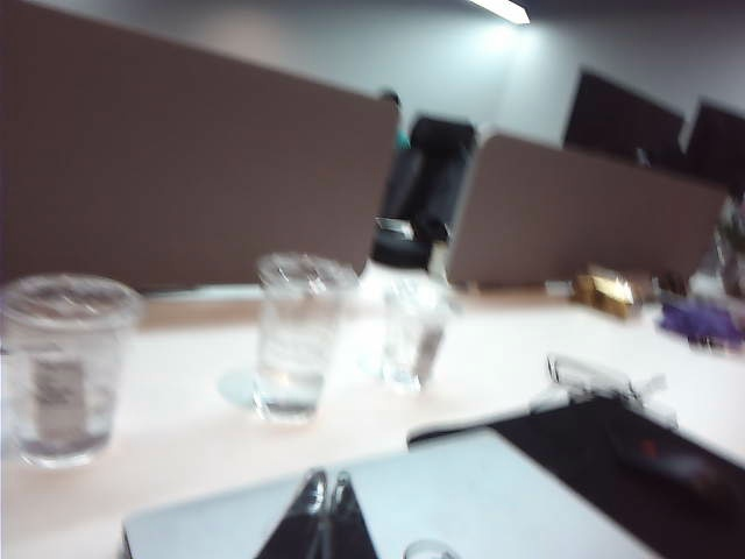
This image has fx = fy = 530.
### Approaching the laptop lid at (466, 501) to sweep it over to the coffee cup at (297, 338): come at it from the right or left, in camera terms?
right

### In a mirror-image copy of this picture, where would the laptop lid at (466, 501) be relative to the coffee cup at (297, 338): left or right?
left

